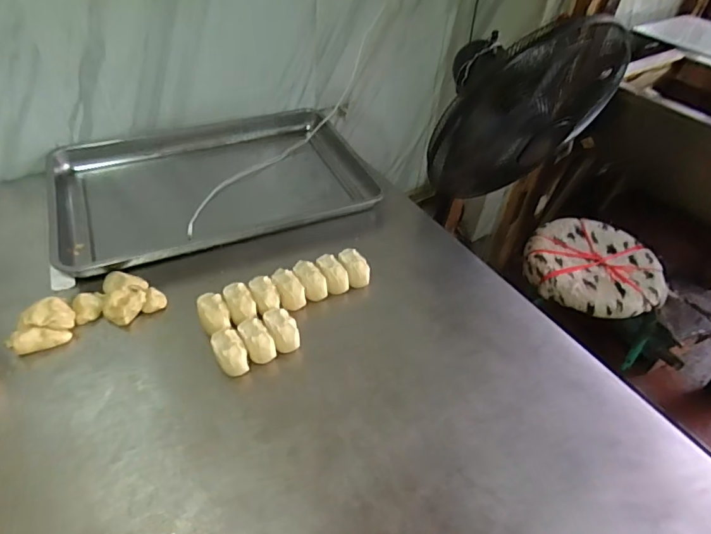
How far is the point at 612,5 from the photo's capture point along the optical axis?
1.120 metres

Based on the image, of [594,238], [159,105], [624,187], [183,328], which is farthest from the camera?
[624,187]

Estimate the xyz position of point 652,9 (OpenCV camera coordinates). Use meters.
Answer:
(1.047, -0.907, 1.675)

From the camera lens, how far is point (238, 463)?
60.4cm

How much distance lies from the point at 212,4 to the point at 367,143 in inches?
23.63

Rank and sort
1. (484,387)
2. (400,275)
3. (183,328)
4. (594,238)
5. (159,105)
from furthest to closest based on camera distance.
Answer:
1. (594,238)
2. (159,105)
3. (400,275)
4. (183,328)
5. (484,387)

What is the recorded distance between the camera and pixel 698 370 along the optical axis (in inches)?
56.30

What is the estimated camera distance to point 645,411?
2.248 feet

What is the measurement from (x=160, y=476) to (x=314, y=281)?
0.352 metres

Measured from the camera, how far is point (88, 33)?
909mm

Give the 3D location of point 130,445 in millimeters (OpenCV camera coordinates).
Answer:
(-288, 229, 608)

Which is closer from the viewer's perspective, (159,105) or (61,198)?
(61,198)

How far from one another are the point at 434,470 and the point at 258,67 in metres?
0.959

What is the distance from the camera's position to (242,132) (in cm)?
118.7

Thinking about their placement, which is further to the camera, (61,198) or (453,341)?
(61,198)

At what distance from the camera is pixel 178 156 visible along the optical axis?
1165 millimetres

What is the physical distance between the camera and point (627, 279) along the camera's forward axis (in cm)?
110.7

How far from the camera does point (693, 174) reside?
4.669 ft

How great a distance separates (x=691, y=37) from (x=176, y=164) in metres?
1.818

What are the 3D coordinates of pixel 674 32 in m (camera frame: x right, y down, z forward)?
(1.173, -0.861, 1.745)

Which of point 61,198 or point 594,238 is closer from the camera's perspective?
point 61,198

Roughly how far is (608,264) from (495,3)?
2.312 feet

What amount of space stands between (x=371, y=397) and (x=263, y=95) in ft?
2.728
